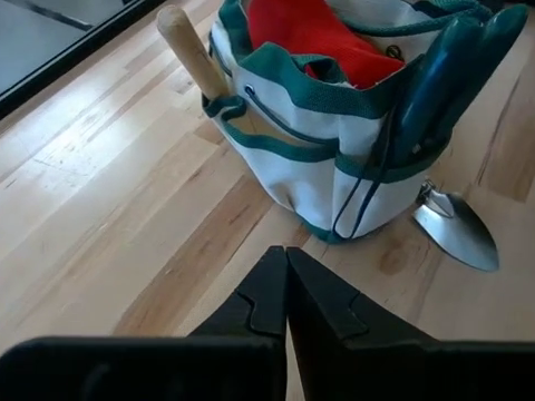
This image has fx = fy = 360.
How long is the silver trowel blade in reality?
=> About 7.3 cm
